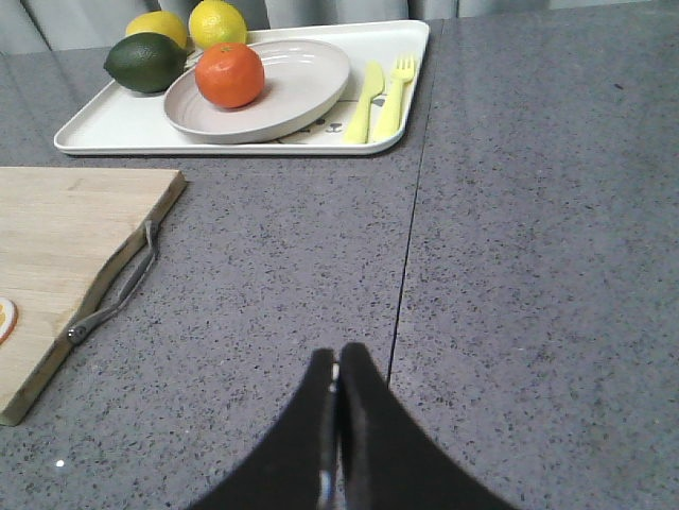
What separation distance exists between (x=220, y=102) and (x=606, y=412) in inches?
17.41

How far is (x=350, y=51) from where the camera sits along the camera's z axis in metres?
0.626

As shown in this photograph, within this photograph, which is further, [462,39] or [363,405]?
[462,39]

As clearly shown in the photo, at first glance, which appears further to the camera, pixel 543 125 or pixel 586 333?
pixel 543 125

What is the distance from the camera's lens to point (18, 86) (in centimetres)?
71.6

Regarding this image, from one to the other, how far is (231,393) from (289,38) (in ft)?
1.685

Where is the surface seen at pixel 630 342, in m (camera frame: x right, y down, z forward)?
(0.164, 0.056, 0.294)

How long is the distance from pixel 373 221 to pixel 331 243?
3.9 centimetres

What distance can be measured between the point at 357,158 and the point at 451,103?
0.391 feet

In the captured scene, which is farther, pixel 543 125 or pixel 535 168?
pixel 543 125

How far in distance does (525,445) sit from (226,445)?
0.157 metres

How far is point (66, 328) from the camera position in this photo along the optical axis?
35.2 centimetres

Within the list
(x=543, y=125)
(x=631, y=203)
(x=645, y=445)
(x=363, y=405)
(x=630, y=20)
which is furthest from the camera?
(x=630, y=20)

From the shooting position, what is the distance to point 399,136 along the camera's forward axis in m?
0.464

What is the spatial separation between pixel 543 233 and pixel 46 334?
343 mm

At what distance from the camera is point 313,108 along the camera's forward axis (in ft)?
1.596

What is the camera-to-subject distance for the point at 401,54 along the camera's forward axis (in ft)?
1.957

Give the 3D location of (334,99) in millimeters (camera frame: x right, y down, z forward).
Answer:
(-2, -139, 510)

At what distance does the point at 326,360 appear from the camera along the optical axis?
105mm

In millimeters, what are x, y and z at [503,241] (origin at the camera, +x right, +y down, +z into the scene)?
(116, -1, 365)

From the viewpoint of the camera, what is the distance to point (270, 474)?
0.069 metres

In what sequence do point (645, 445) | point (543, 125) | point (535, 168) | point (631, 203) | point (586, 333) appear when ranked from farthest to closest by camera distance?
point (543, 125), point (535, 168), point (631, 203), point (586, 333), point (645, 445)

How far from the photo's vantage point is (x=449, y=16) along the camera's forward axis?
66.6 cm
